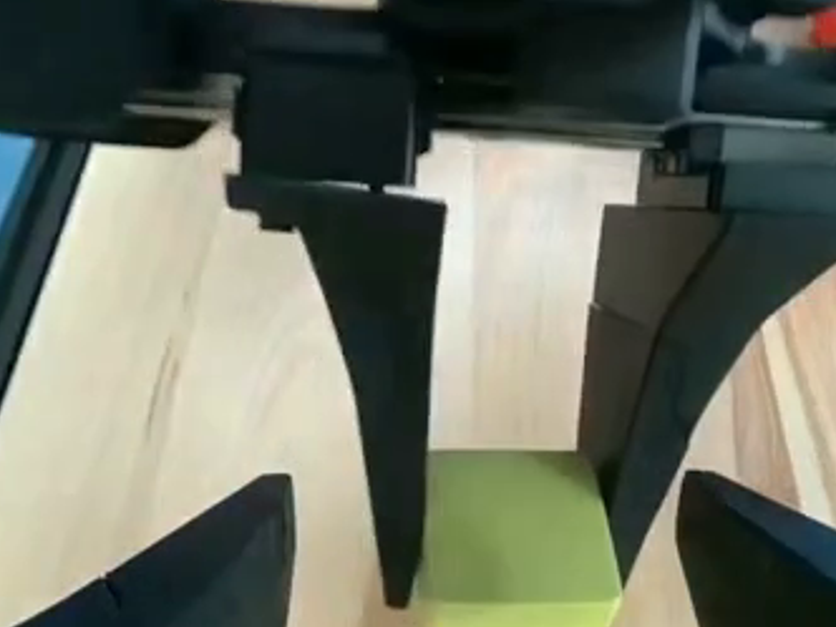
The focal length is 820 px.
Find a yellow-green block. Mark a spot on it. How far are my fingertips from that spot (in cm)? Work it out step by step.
Where the fingertips would meet: at (500, 508), depth ≈ 10.9 cm
Yellow-green block: at (517, 590), depth ≈ 12.6 cm
Ahead = object depth − fingertip depth = 12.6 − 10.9 = 1.7 cm
Right of the fingertips ≈ 0.4 cm
Down from the fingertips ≈ 1.6 cm
Straight-line distance = √(ahead² + right² + down²) = √(1.7² + 0.4² + 1.6²) = 2.4 cm
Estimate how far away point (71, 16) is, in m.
0.092
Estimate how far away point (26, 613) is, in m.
0.207
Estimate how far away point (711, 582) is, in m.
0.095
